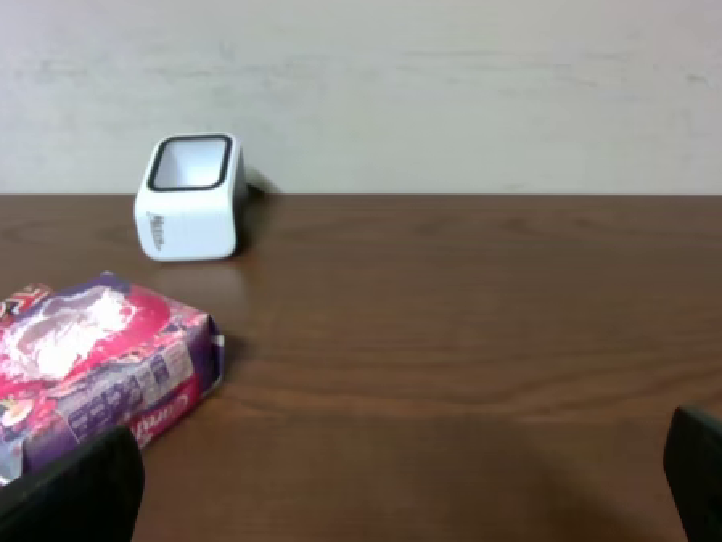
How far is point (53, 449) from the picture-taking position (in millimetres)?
259

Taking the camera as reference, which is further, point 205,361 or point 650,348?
point 650,348

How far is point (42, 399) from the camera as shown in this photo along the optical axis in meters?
0.268

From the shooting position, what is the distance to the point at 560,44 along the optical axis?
20.05 inches

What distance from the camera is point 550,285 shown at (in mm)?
434

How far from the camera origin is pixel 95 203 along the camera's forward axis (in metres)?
0.624

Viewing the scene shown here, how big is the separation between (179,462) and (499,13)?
47.6 centimetres

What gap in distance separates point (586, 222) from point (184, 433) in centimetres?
42.6

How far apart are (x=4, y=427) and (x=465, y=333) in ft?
0.922

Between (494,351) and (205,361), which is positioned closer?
(205,361)

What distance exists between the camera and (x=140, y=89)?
585 mm

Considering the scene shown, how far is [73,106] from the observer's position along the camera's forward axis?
1.988ft

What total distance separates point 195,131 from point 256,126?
0.072 meters

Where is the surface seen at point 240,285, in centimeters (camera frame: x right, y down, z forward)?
(-10.3, 1.3, 45.8)

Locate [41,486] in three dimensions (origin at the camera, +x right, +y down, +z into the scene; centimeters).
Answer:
(-4.5, 3.0, 7.5)

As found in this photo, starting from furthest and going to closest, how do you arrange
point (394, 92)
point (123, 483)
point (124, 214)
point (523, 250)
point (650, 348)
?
point (124, 214)
point (394, 92)
point (523, 250)
point (650, 348)
point (123, 483)

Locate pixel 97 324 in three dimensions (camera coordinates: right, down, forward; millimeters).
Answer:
(-155, 31, 315)

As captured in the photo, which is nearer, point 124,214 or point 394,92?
point 394,92

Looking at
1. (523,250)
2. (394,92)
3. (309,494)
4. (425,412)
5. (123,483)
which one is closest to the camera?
(123,483)

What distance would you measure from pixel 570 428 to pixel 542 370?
0.166 ft

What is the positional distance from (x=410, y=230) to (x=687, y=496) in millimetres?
452

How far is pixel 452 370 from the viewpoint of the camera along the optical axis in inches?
13.83

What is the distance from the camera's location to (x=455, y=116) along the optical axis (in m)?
0.558
